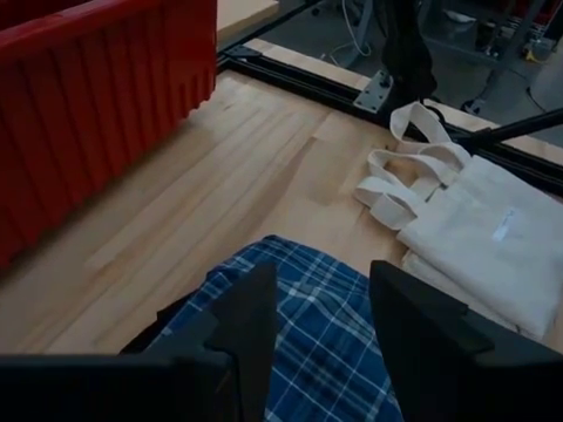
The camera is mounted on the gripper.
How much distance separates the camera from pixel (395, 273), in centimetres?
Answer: Somewhere near 9.5 cm.
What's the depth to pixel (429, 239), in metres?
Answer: 0.474 m, roughly.
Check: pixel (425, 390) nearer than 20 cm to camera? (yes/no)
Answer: Yes.
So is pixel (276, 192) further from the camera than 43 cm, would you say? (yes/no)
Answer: Yes.
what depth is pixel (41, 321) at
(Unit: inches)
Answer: 15.0 in from the camera.
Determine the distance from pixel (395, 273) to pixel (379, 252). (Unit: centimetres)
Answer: About 42.7 cm apart.
